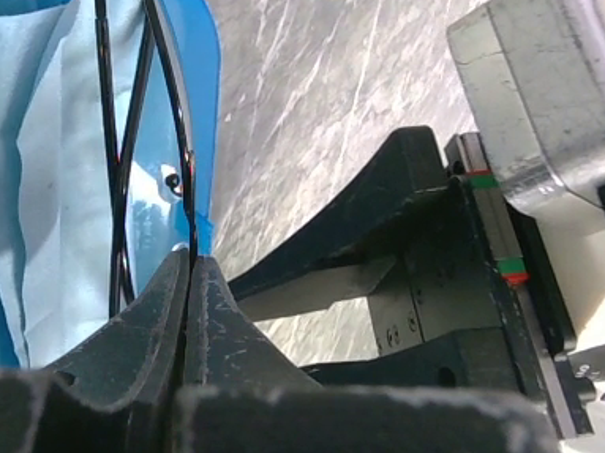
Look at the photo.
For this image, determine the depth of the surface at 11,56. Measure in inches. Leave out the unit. 4.7
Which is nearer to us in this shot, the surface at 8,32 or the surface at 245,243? surface at 8,32
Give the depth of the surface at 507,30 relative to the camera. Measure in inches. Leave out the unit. 4.6
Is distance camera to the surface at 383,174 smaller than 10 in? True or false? true
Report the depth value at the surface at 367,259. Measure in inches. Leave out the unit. 8.0
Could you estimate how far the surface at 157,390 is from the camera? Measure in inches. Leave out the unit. 2.8
